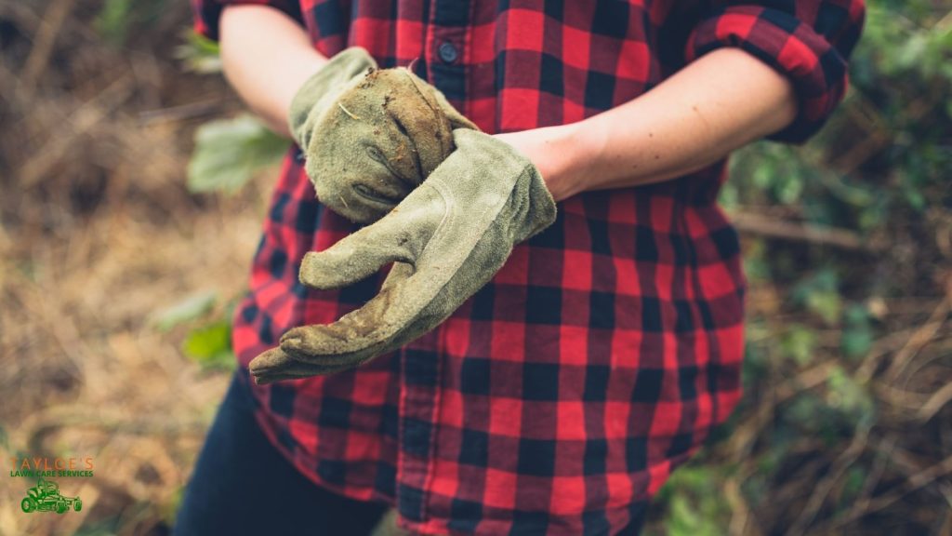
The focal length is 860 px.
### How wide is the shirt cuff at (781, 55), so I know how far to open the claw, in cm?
11.9 centimetres

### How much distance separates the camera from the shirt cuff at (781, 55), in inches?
26.2 inches

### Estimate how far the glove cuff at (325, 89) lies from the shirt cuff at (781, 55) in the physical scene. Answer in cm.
35.5 centimetres

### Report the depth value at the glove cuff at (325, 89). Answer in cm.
68.5 centimetres

